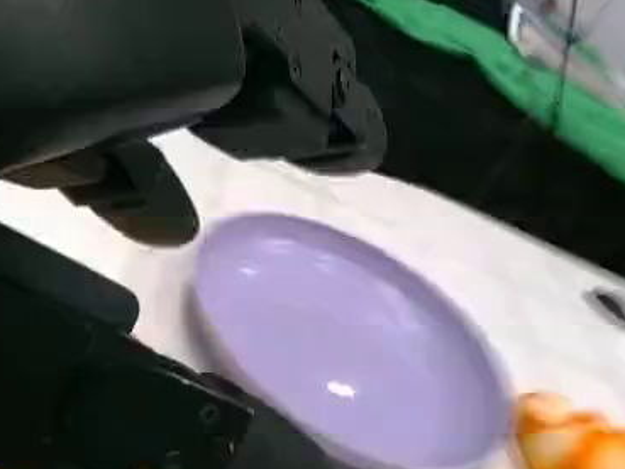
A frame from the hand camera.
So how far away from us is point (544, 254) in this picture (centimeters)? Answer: 70.7
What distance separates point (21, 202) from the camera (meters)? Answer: 0.364
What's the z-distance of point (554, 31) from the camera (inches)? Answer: 53.5
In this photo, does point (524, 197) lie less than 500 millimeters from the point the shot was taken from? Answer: no
